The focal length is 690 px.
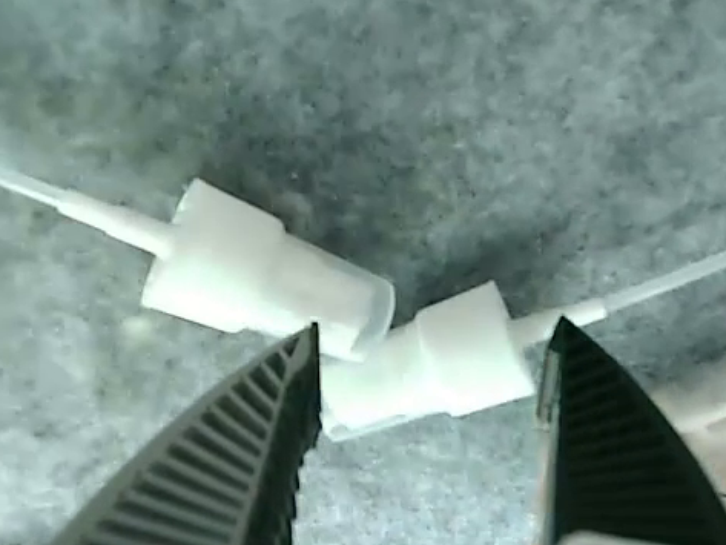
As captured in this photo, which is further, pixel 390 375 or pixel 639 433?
pixel 390 375

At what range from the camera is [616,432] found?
0.099 m

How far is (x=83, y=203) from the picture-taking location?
127 millimetres

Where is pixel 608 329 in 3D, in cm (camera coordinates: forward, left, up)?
(15.4, -5.5, -1.3)

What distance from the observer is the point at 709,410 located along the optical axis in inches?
6.03

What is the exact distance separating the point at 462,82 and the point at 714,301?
0.075 m

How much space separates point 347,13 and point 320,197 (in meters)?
0.034

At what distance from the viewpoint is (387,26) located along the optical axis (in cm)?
12.3

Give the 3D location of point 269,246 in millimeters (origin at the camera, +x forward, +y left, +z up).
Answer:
(128, 17, 5)

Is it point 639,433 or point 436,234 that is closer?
point 639,433

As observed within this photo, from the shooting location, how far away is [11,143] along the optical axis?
130 millimetres

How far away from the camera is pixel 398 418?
0.464 ft

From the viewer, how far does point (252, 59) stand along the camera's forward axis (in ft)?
0.408

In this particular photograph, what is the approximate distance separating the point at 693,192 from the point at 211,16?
0.325 ft

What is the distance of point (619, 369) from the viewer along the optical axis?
0.370ft

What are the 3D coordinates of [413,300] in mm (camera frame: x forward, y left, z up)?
(147, -11, -6)

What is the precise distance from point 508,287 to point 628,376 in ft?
0.133

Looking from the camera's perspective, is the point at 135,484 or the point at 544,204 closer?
the point at 135,484

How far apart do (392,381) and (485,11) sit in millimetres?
71

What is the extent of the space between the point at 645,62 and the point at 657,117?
0.011 meters

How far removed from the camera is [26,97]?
0.414 feet
